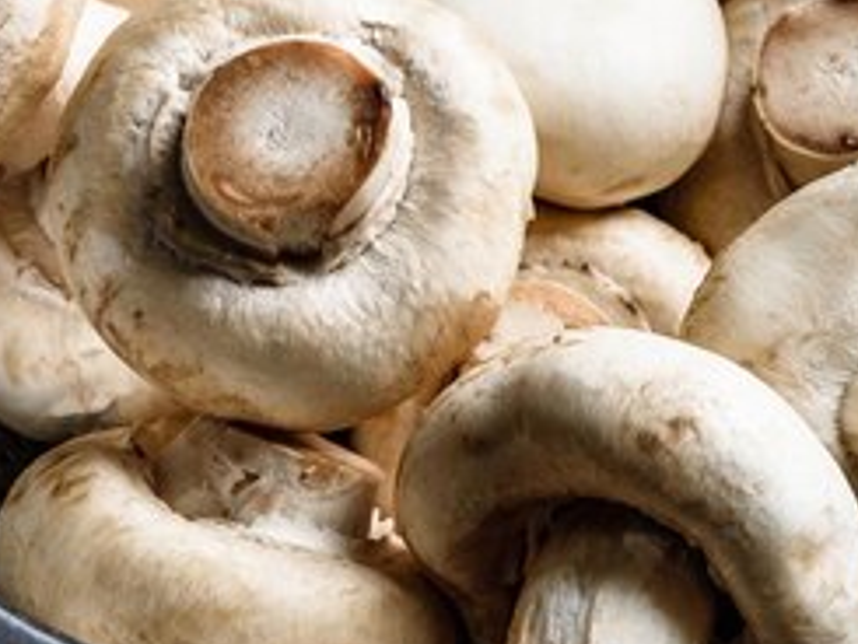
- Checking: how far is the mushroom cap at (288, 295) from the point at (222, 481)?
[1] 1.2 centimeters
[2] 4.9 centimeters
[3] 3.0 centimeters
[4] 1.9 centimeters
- 3
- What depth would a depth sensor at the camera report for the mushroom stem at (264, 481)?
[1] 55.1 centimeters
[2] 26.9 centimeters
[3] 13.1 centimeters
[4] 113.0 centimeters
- 1
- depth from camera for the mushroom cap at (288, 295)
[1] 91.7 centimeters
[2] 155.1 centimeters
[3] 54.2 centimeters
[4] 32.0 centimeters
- 3
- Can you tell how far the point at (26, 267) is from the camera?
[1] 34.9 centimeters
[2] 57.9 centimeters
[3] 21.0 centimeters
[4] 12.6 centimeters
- 2
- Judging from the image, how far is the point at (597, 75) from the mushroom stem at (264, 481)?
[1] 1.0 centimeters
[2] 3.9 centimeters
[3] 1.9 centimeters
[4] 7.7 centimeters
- 4
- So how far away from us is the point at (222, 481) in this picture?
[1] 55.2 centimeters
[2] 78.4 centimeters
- 1
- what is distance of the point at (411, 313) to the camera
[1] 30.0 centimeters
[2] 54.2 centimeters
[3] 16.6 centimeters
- 2
